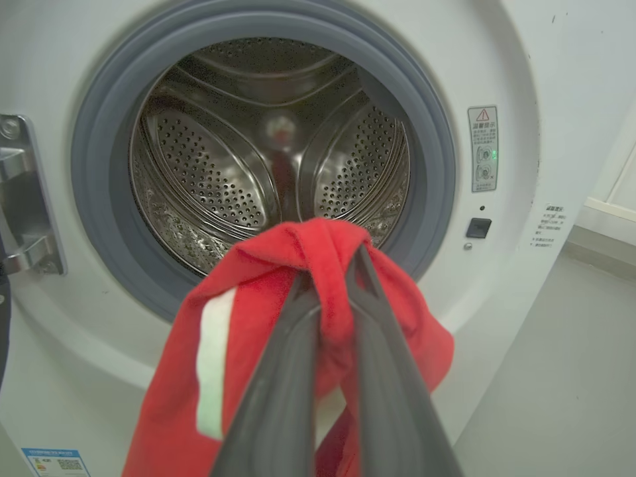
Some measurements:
closest to cam between pixel 39,193 and pixel 230,225?
Answer: Pixel 39,193
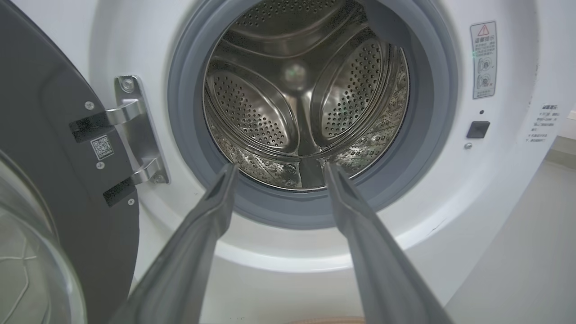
closest to cam between pixel 258,263 and pixel 309,24?
Answer: Pixel 258,263
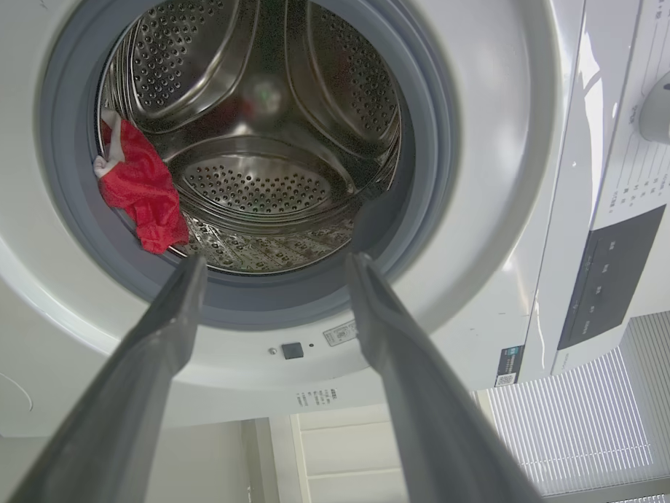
closest to cam between pixel 57,367 and pixel 654,31?
Answer: Pixel 654,31
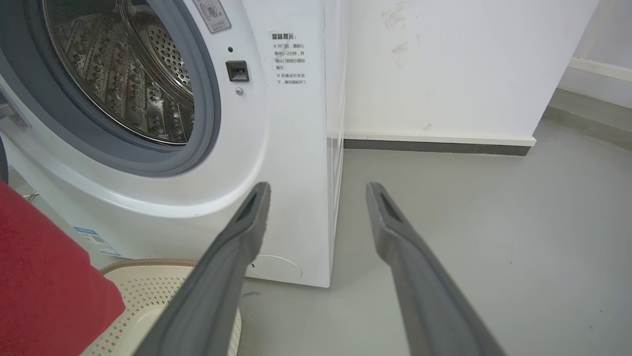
closest to cam between pixel 472,256 and pixel 403,67?
Answer: Pixel 472,256
